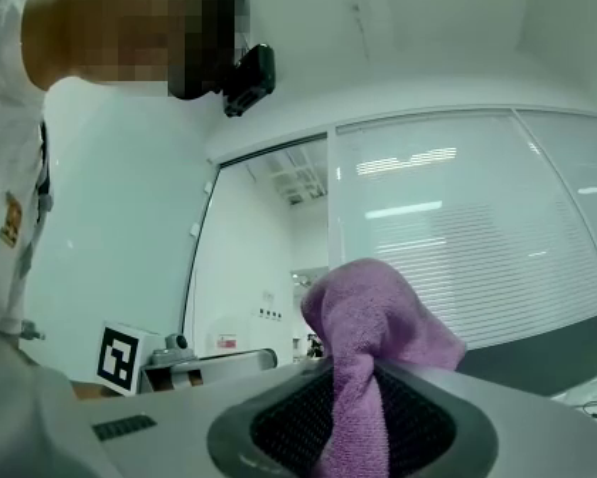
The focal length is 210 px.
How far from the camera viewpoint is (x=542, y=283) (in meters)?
0.499

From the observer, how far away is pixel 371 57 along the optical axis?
162.9cm

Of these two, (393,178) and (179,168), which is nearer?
(393,178)

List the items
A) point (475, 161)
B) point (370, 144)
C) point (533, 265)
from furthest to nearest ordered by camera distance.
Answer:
point (370, 144)
point (475, 161)
point (533, 265)

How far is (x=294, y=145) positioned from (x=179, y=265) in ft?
3.503

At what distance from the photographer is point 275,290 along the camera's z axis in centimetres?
273.0

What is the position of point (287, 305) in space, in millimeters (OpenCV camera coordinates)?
(-166, 905, 2926)

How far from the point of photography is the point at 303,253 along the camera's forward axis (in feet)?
10.685

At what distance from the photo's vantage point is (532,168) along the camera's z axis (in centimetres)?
69.7

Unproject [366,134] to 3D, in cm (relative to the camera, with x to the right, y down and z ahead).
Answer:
(40.5, -68.0, 126.3)

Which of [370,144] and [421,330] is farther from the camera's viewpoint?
[370,144]

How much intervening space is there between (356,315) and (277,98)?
218.2 cm

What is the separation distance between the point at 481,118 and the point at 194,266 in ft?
6.806

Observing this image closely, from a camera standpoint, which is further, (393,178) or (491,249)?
(393,178)

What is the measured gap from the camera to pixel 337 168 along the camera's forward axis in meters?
1.177

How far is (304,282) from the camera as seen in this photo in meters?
3.299

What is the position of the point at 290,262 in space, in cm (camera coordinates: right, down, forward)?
(-12.3, 35.1, 326.5)

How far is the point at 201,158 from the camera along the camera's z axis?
1.539 metres

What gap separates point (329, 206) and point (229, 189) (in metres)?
1.531

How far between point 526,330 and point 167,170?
1968mm

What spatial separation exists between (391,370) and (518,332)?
904mm

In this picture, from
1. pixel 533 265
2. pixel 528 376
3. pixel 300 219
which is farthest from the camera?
pixel 300 219

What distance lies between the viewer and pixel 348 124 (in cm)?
130.7
